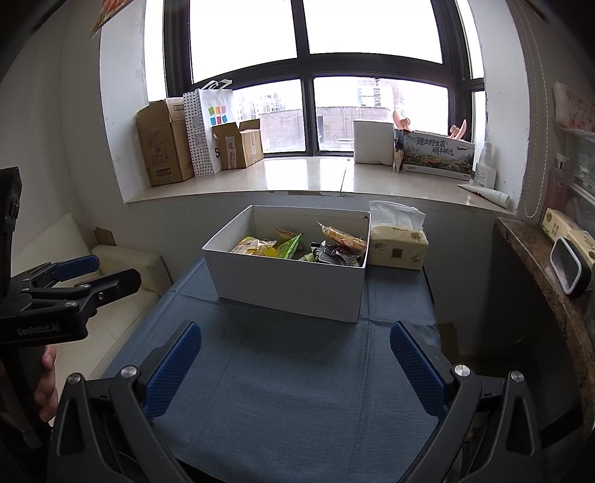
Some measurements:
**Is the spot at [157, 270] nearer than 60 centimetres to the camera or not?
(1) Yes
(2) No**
2

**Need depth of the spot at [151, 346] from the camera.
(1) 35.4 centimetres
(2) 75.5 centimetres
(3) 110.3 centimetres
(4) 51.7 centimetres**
1

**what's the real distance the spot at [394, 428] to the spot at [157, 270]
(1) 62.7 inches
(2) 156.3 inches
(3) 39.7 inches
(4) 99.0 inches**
3

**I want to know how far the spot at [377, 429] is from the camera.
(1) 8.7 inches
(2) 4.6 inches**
1

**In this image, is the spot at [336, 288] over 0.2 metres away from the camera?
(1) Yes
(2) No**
1

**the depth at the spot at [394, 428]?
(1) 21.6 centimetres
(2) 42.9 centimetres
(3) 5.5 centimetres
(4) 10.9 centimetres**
1

